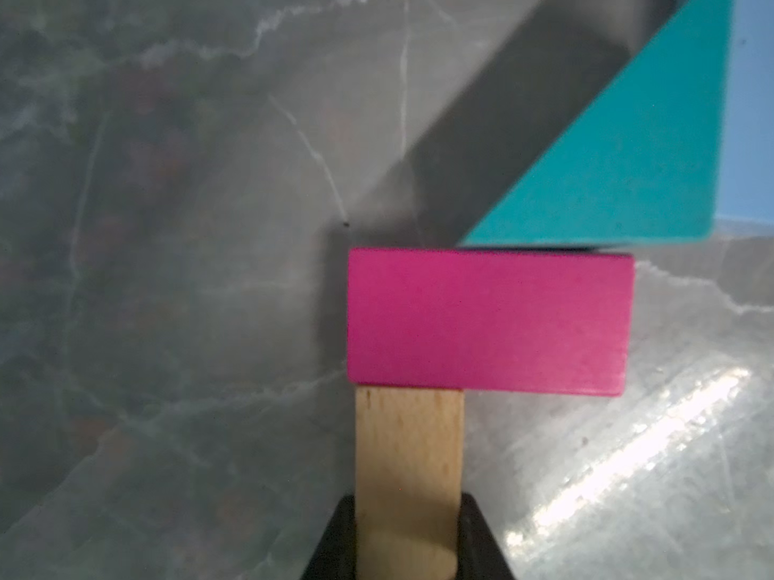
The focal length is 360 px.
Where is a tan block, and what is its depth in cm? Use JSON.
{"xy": [408, 448], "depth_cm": 8.0}
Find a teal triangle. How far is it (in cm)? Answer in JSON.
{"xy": [631, 154], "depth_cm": 6.2}
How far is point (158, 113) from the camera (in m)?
0.094
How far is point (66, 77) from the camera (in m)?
0.095
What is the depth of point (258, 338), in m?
0.097
